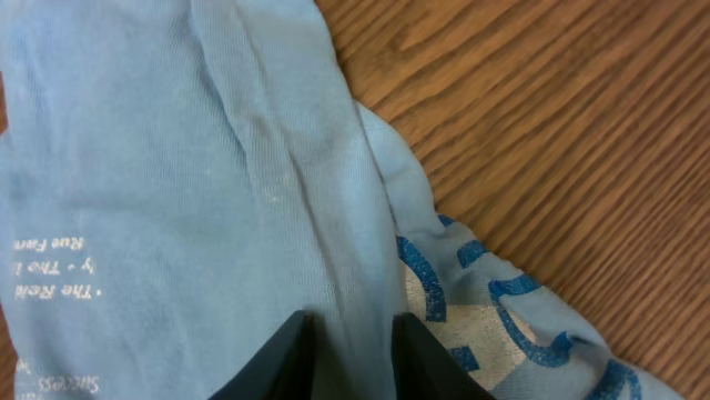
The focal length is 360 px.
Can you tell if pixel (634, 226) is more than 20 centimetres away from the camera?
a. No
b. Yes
a
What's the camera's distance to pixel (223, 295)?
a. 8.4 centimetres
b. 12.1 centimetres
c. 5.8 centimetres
b
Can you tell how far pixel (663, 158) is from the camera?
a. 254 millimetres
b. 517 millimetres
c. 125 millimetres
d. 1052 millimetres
c
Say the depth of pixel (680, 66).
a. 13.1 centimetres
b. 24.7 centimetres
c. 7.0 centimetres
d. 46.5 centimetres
a
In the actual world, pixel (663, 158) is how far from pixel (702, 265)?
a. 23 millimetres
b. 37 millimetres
b
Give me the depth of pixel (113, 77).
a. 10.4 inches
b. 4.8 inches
b
